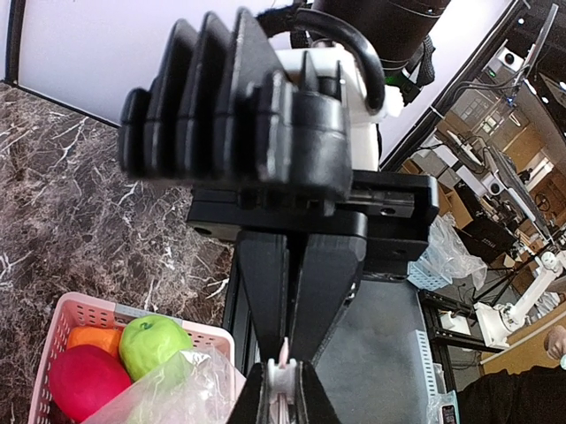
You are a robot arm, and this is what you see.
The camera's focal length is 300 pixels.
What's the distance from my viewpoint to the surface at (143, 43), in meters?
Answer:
About 0.530m
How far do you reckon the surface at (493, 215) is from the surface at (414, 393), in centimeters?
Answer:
About 322.5cm
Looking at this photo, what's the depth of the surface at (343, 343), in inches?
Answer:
About 20.1in
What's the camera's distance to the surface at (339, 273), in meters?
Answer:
About 0.098m
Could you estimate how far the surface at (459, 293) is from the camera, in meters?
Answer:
About 0.782m
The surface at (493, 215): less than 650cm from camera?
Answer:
Yes
